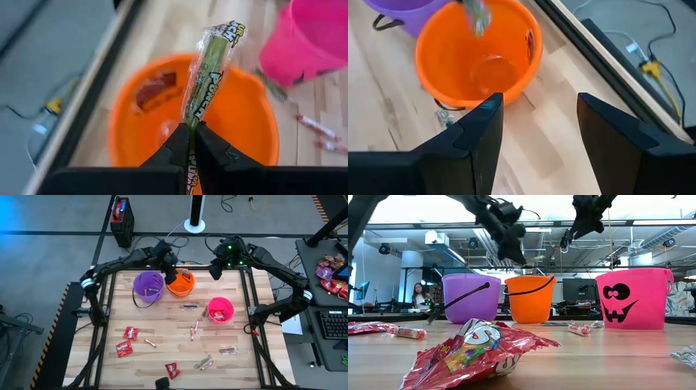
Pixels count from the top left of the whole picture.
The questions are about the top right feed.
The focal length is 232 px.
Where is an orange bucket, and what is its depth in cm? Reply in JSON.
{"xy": [479, 46], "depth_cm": 39.9}
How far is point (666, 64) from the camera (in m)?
1.277
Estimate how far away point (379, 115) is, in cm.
41.3
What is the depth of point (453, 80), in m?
0.359
